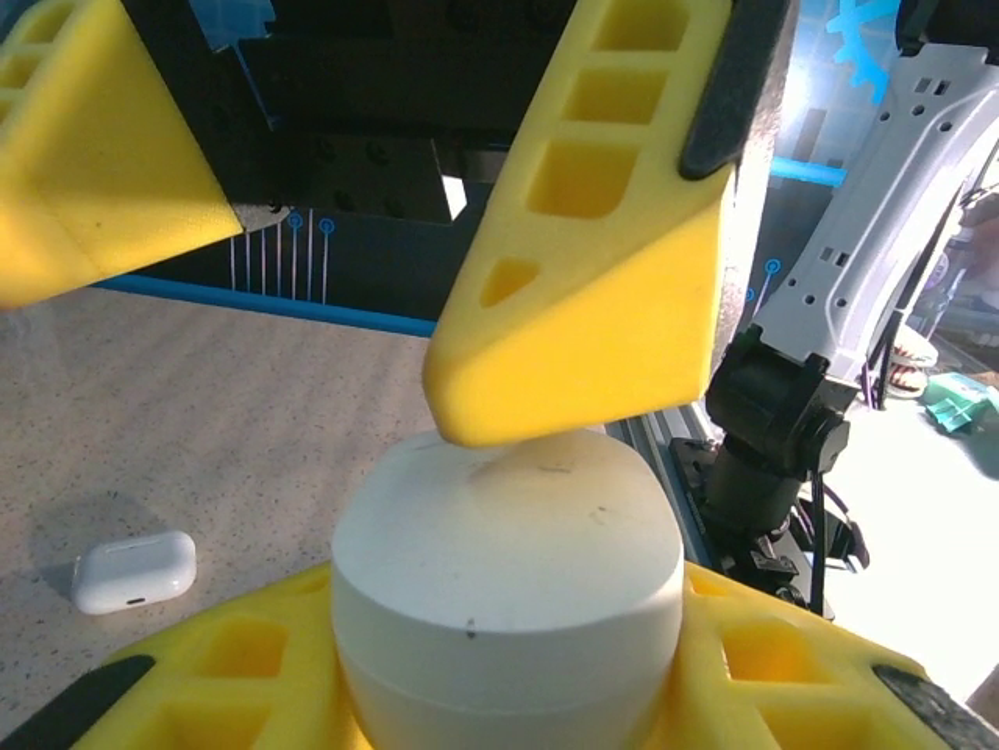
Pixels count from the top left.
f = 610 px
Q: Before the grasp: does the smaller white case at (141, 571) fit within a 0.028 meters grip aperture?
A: nope
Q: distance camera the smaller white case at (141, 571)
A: ~12.8 inches
